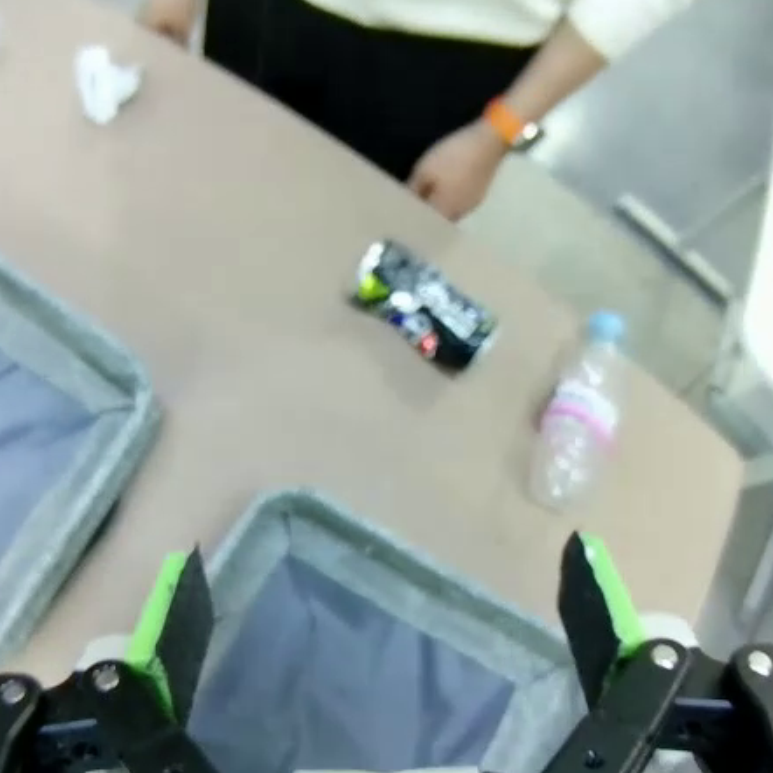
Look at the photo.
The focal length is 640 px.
Tell me how long the dark can at (425, 305) is, end to end.
110 mm

Range to the dark can at (425, 305)?
465 mm

For my lab report, what is the width of the dark can at (425, 305)?
55 mm

